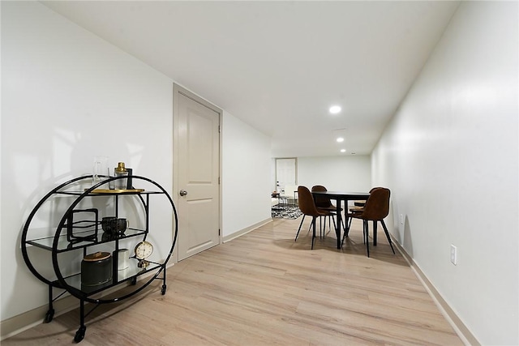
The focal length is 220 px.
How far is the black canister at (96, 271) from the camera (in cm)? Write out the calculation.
Opposite edges: (96, 252), (96, 286)
Physical size: about 24.0 cm
Size in the image = 286 - 252 = 34 px
Distance = focal length * physical size / size in the image = 220 * 24.0 / 34 = 155.3 cm
